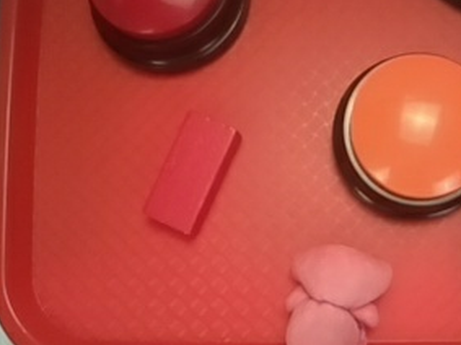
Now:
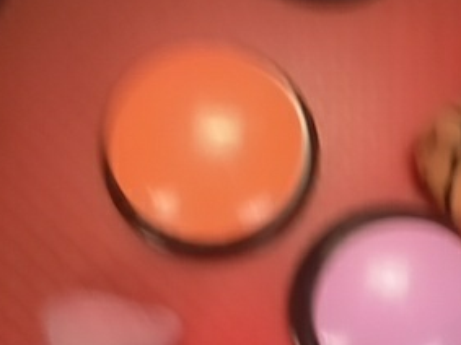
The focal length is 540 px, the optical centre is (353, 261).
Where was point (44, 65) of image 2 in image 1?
[281, 72]
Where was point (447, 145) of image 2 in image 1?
out of view
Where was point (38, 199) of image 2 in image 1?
[278, 175]
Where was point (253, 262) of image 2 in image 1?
[443, 225]
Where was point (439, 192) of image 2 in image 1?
out of view
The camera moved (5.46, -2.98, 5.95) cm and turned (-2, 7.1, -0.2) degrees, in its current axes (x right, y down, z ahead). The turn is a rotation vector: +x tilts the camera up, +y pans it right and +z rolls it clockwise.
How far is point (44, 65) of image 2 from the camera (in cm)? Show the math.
In image 1: (281, 72)
Lens distortion: too large to triangulate
Depth by eye ≈ 21.5 cm
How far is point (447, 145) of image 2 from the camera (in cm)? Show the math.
In image 1: out of view, so can't triangulate
Depth by eye ≈ 20.5 cm
